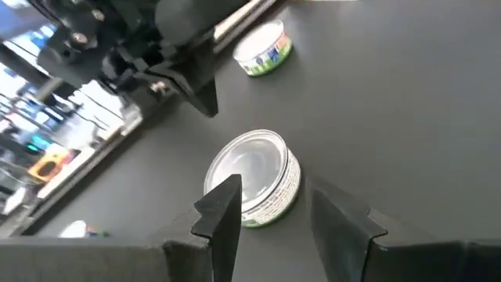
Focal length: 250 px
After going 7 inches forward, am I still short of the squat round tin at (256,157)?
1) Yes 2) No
2)
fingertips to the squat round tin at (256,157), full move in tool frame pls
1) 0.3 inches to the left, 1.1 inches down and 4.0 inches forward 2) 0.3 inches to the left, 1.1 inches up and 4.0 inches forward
1)
